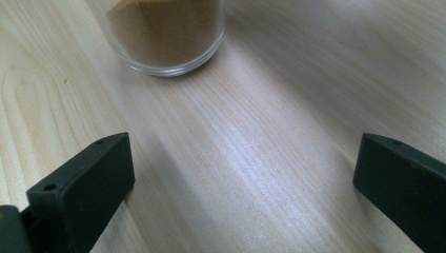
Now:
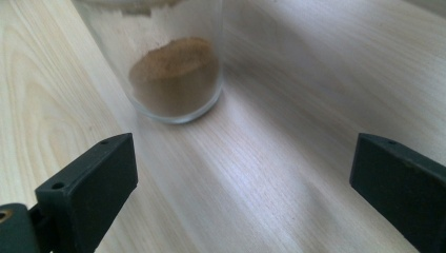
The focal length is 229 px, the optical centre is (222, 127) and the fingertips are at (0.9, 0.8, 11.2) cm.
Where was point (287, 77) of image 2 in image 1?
[299, 32]
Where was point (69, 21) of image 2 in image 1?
out of view
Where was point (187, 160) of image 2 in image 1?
[179, 119]
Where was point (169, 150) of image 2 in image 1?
[158, 107]
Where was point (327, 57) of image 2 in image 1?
[347, 12]
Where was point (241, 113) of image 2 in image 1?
[244, 69]
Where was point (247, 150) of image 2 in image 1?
[251, 110]
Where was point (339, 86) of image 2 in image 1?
[360, 44]
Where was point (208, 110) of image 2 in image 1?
[205, 62]
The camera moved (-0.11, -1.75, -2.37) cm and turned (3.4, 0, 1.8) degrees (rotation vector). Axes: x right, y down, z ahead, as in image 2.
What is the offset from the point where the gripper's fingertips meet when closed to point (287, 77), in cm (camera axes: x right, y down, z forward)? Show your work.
In image 1: (299, 32)
Lens distortion: small
Corrected for the turn = (299, 32) rotated by (-3.4, 0, -1.8) degrees = (295, 45)
Disparity in y = 45 - 77 = -32 px
Pixels from centre = 45 - 127 = -82 px
Depth = (focal length · move down - pixels from centre · move ahead) / disparity = (229 · (-1.75) - (-82) · (-2.37)) / (-32) = (-400.75 - 194.34) / (-32) = -595.09 / (-32) = 18.6 cm
Right of the camera = (x - centre x) · depth / focal length = (287 - 222) · 18.6 / 229 = 5.3 cm
Down from the camera = (y - centre y) · depth / focal length = (77 - 127) · 18.6 / 229 = -4.1 cm
Offset = (right, down, depth) - fingertips = (5.3, -4.1, 18.6) - (0.9, 0.8, 11.2) = (4.4, -4.9, 7.4) cm
If I closed now, would that point be between the fingertips? no
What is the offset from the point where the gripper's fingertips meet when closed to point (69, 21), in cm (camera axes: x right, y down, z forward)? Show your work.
In image 1: out of view, so can't triangulate
Depth ≈ 21.4 cm
Right of the camera = (x - centre x) · depth / focal length = (69 - 222) · 21.4 / 229 = -14.3 cm
Down from the camera = (y - centre y) · depth / focal length = (21 - 127) · 21.4 / 229 = -9.9 cm
Offset = (right, down, depth) - fingertips = (-14.3, -9.9, 21.4) - (0.9, 0.8, 11.2) = (-15.2, -10.7, 10.2) cm
If I closed now, would that point be between the fingertips? no
